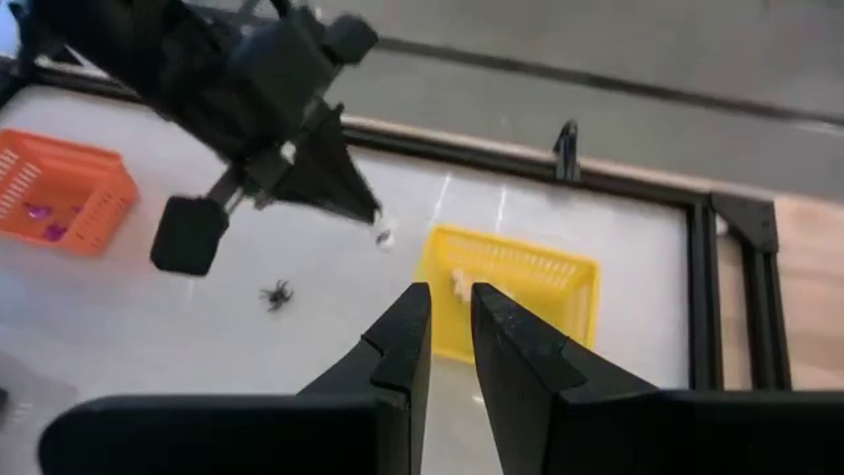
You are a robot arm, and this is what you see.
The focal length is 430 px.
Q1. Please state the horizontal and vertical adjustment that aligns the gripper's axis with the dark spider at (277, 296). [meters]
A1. 0.152 m left, 0.149 m down.

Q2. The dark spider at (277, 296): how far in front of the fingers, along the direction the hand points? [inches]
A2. 11.1 in.

